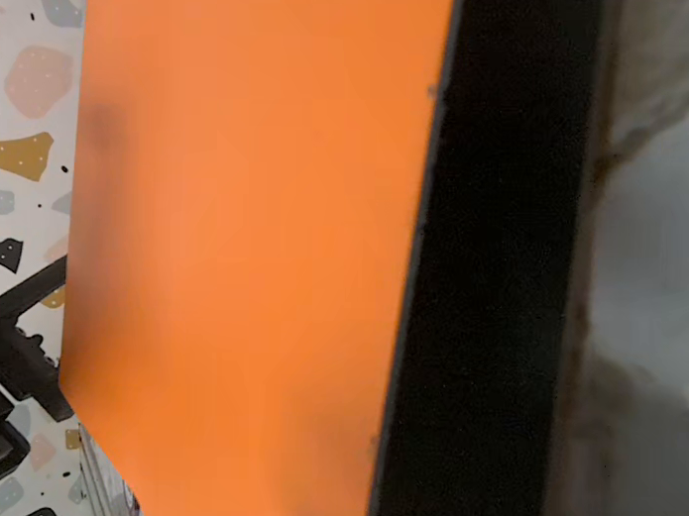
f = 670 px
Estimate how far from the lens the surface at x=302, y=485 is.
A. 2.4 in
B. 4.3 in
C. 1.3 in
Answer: B. 4.3 in
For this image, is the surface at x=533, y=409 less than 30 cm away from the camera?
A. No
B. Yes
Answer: B. Yes
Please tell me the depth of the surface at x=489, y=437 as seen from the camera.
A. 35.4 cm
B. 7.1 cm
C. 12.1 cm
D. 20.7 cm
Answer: C. 12.1 cm
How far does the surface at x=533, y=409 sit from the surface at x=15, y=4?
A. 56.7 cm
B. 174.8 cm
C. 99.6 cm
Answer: A. 56.7 cm
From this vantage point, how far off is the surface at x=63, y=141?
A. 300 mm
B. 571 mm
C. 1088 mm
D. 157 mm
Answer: B. 571 mm
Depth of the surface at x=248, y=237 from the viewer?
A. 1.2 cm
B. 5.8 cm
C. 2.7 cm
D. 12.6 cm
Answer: D. 12.6 cm
